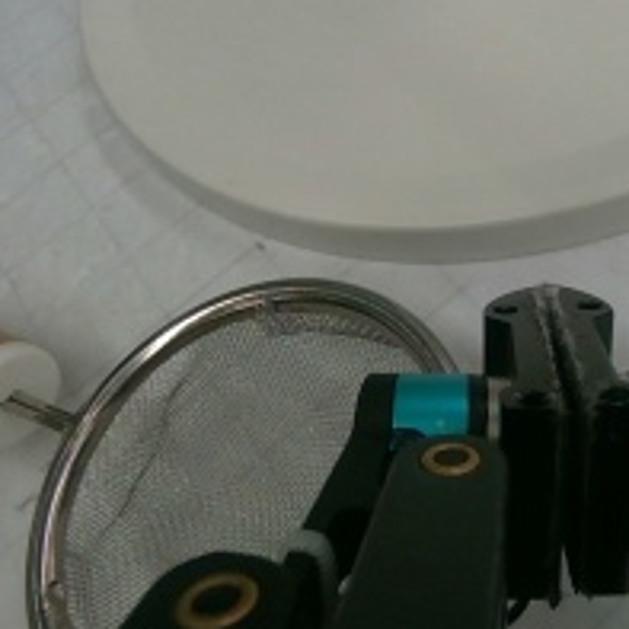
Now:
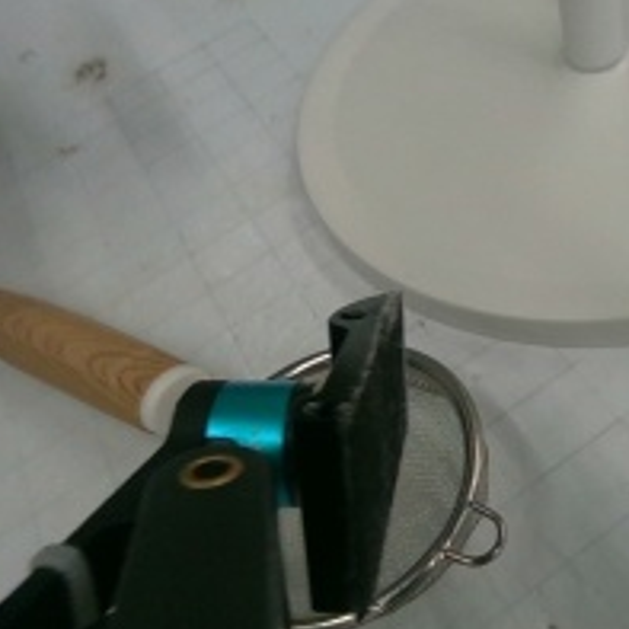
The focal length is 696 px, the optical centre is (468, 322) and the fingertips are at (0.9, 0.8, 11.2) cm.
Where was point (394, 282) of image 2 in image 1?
[222, 196]
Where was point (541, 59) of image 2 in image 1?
out of view
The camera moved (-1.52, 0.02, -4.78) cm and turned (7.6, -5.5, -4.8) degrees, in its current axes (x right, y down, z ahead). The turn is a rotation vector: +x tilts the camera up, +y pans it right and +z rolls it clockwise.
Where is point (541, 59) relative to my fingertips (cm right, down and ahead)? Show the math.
Same point in image 1: out of view, so can't triangulate
Depth by eye: about 23.2 cm
Right of the camera = (x - centre x) * depth / focal length = (541 - 468) * 23.2 / 696 = 2.4 cm
Down from the camera = (y - centre y) * depth / focal length = (59 - 322) * 23.2 / 696 = -8.8 cm
Offset = (right, down, depth) - fingertips = (2.4, -8.8, 23.2) - (0.9, 0.8, 11.2) = (1.5, -9.6, 12.0) cm
Would closing now pinch that exact spot? no
